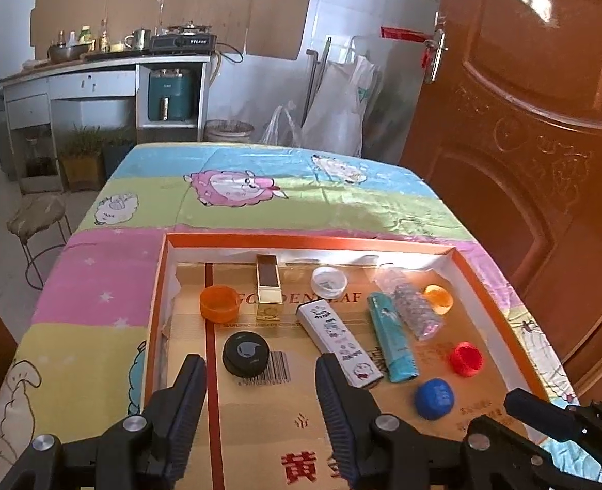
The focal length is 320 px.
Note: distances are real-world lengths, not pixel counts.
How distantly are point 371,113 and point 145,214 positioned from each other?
1496 mm

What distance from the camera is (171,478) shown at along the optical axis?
0.191 ft

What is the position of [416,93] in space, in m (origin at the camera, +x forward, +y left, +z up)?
(1.280, -0.546, 0.705)

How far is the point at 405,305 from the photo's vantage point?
0.851 feet

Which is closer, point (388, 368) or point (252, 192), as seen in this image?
point (388, 368)

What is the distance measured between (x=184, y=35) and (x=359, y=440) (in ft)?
5.227

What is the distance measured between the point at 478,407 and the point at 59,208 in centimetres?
126.8

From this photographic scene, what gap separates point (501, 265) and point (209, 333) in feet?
2.284

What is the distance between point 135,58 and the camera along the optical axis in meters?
1.132

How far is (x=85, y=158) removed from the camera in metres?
1.384

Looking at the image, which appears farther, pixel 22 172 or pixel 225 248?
pixel 22 172

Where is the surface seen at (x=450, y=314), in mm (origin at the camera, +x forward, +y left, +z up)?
(282, -149, -63)

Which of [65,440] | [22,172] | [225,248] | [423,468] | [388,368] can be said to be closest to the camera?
[423,468]

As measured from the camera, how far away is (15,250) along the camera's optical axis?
1.018 meters

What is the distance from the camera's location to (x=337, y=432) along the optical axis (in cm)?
8.4

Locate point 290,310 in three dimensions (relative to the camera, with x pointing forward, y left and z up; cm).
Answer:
(24.5, 0.8, -5.1)

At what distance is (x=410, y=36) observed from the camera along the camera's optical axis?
4.112 ft

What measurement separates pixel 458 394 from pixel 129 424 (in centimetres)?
23.5

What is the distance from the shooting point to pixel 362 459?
0.218ft

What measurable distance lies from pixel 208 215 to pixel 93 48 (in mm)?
1815

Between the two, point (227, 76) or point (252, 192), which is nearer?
point (252, 192)

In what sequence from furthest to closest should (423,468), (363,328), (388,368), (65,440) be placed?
(363,328) > (388,368) > (65,440) > (423,468)

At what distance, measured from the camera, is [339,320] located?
8.94 inches
